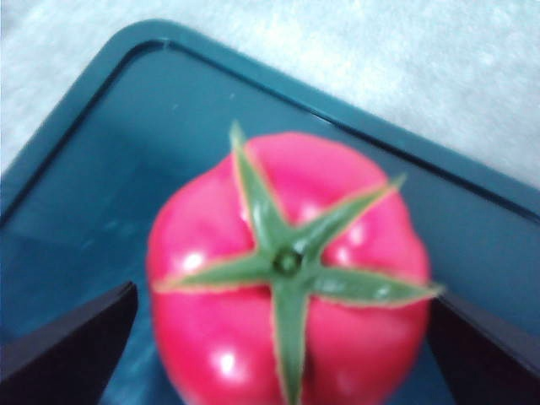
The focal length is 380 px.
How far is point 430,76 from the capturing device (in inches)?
6.66

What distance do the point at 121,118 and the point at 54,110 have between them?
29 millimetres

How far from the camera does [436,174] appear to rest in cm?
15.5

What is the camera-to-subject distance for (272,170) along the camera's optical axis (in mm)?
85

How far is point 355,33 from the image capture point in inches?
6.96

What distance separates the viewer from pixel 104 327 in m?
0.103

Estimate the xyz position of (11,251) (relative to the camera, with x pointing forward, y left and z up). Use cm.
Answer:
(15.4, 10.7, -2.0)

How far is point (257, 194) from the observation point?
3.21 inches

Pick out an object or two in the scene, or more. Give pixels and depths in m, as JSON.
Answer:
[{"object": "tomato", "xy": [287, 279], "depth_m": 0.080}]

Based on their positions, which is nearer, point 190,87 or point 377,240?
point 377,240

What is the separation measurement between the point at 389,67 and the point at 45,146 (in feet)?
0.503

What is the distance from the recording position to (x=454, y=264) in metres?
0.145

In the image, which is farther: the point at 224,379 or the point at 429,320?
the point at 429,320

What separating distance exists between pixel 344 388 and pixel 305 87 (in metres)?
0.124

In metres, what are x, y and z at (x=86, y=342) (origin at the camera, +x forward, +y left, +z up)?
(0.096, 0.048, -0.036)

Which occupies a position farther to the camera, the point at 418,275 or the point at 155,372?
the point at 155,372

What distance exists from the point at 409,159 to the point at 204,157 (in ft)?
0.280

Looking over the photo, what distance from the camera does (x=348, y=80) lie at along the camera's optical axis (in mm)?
170
